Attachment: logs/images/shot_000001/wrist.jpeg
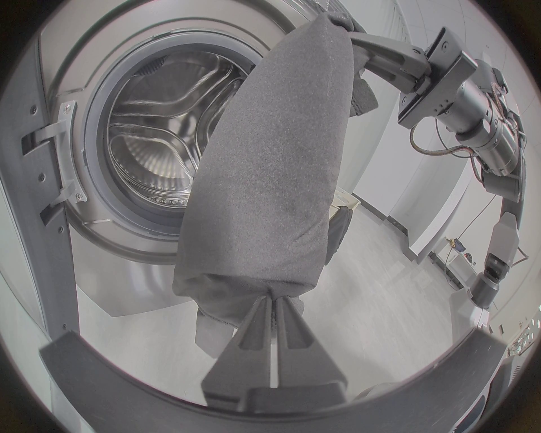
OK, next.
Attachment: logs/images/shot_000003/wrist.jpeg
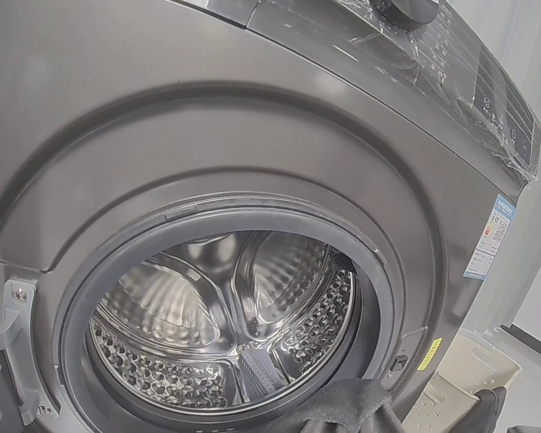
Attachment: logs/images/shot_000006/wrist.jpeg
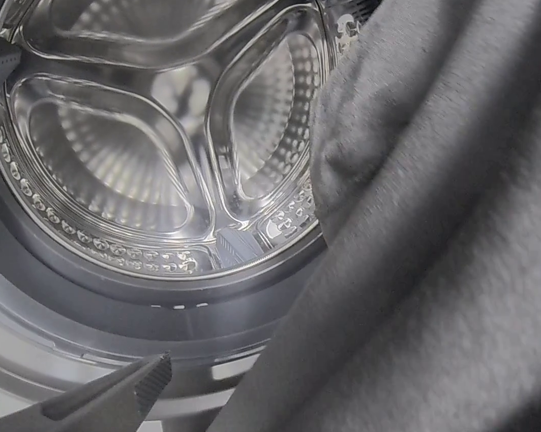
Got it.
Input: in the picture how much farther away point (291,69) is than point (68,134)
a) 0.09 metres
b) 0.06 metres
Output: a)
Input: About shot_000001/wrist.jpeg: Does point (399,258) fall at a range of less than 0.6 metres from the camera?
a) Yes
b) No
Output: b)
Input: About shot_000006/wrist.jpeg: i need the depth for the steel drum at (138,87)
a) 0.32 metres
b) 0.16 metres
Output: a)
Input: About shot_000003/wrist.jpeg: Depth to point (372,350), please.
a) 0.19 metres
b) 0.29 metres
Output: b)
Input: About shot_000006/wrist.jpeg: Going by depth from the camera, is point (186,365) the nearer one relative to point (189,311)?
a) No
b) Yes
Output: b)
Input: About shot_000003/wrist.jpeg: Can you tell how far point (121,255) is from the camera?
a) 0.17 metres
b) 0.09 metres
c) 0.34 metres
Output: a)
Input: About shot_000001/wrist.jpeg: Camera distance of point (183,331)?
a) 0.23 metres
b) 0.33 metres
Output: b)
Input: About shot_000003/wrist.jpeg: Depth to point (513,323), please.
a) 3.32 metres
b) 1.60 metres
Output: b)
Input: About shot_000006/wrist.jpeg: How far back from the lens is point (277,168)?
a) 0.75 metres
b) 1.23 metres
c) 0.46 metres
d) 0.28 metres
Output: c)
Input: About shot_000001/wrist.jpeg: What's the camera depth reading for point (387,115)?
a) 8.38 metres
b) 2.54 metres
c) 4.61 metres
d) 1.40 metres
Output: d)
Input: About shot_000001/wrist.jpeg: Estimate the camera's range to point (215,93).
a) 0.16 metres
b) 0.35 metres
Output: b)
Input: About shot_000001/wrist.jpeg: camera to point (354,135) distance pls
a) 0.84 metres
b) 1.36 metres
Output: b)
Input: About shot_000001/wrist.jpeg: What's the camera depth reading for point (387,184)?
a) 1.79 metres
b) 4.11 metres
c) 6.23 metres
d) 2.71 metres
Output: a)
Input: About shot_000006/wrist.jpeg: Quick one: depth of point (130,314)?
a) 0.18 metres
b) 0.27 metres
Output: a)
